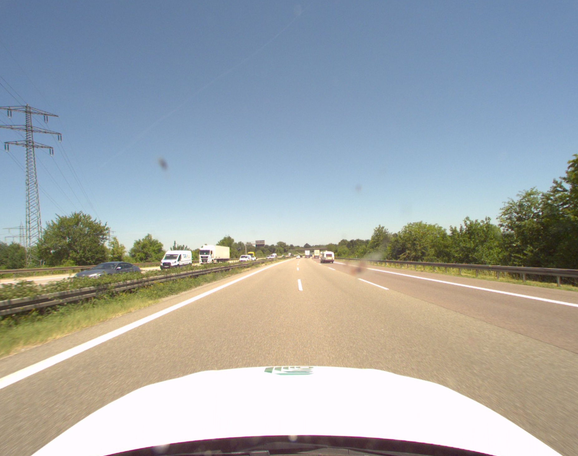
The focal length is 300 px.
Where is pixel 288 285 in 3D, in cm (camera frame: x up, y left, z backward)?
(-287, 5, -1478)

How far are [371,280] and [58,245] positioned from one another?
39993mm

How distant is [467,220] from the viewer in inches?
1154

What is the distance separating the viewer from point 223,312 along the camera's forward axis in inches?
312

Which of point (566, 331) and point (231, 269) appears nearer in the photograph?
point (566, 331)

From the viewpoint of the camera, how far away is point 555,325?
20.1 ft

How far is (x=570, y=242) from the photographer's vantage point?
54.3 feet

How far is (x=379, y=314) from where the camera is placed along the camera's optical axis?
24.7ft

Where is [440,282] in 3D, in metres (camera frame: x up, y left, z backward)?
(-2.79, -7.69, -15.25)

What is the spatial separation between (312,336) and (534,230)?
21129mm

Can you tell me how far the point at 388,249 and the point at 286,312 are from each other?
166ft

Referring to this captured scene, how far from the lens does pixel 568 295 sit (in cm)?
1028

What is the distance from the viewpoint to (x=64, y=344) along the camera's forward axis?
517cm

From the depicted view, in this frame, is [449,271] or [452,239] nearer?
[449,271]

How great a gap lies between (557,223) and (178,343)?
22.0 metres

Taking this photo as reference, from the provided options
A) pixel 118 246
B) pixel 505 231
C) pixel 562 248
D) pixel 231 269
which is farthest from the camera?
pixel 118 246

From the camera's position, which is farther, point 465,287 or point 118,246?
point 118,246

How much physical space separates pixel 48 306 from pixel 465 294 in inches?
507

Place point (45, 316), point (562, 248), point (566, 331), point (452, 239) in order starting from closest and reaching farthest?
point (566, 331) < point (45, 316) < point (562, 248) < point (452, 239)

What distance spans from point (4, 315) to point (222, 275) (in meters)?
16.6

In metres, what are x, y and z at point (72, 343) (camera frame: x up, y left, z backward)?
(-2.08, 3.92, -5.27)

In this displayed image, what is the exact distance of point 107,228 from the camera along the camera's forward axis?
44.3 metres

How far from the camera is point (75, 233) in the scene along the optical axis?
3997cm
